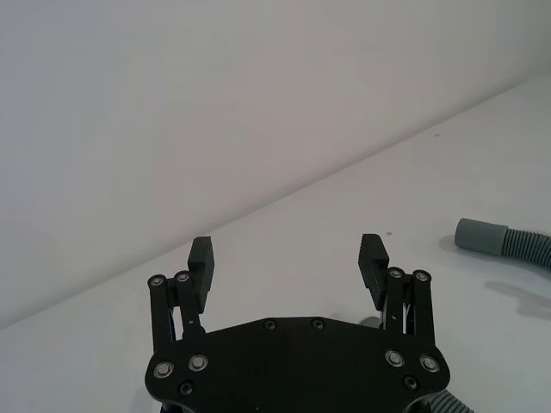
The surface at (40,360) lies at roughly 25.6 cm from the camera.
The z-distance from the camera to the surface at (25,196) is 28.0 cm.
The surface at (204,186) appears at a camera distance of 36.7 cm.
The camera is separated from the surface at (124,374) by 23.8 cm.
Taking depth into account, the surface at (505,293) and the surface at (25,196) are 39.5 cm apart.
Relative to the camera, the surface at (354,177) sits at a depth of 44.1 cm.
Of the surface at (505,293) and the surface at (195,218), the one sitting further away is the surface at (195,218).
